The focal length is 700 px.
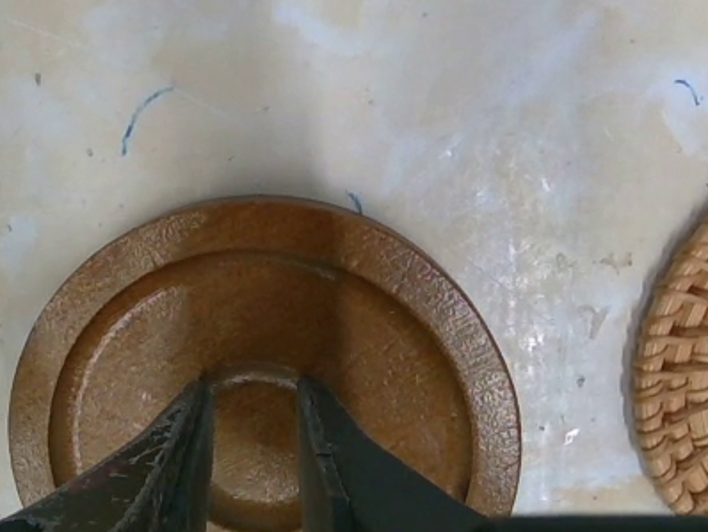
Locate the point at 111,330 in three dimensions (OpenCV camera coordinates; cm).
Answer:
(-5.2, 1.4, 14.3)

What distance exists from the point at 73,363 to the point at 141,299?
2.1 cm

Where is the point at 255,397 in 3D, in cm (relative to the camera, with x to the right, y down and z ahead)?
(-2.1, 2.8, 14.8)

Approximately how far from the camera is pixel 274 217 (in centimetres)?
13.7

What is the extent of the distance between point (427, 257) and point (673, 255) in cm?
5.1

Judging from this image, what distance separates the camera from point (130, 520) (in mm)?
74

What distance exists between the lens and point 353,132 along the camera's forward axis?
0.471 ft

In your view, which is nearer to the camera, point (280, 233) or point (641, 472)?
point (280, 233)

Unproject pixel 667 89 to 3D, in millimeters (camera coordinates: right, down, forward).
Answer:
(61, -34, 145)

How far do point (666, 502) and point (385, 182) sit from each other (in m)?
0.09

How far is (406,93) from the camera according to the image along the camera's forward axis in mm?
143

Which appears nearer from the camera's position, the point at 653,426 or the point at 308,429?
the point at 308,429

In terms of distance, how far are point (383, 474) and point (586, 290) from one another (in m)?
0.07

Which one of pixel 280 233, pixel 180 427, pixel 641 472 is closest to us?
pixel 180 427

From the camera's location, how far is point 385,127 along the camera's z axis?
0.471 feet

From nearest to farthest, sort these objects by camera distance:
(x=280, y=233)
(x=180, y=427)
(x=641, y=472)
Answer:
(x=180, y=427) → (x=280, y=233) → (x=641, y=472)

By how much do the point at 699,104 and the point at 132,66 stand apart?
11.2cm

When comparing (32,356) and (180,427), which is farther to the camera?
(32,356)

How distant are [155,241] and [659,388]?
0.11 m

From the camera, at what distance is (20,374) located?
5.57 inches

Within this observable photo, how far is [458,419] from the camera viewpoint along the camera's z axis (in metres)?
0.15

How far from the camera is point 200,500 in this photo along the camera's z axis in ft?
0.42

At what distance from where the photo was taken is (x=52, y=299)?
0.14 metres
